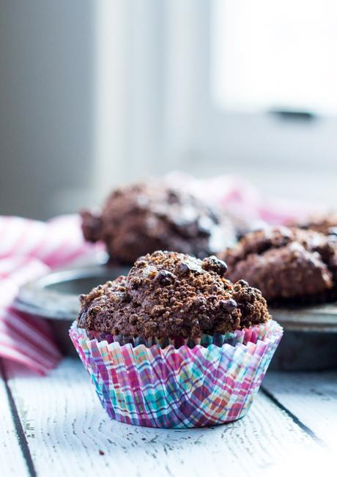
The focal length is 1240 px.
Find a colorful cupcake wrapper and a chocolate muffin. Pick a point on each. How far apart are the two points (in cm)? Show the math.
Colorful cupcake wrapper: at (178, 376), depth ≈ 41.4 cm
Chocolate muffin: at (173, 300), depth ≈ 41.9 cm
Gap in the image plane ≈ 2.5 cm
Depth gap = 41.9 - 41.4 = 0.5 cm
Distance = √(gap in the image plane² + depth gap²) = √(2.5² + 0.5²) = 2.5 cm
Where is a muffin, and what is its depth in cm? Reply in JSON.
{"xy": [175, 342], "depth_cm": 41.6}
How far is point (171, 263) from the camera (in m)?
0.43
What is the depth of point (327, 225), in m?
0.54
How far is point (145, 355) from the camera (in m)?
0.41
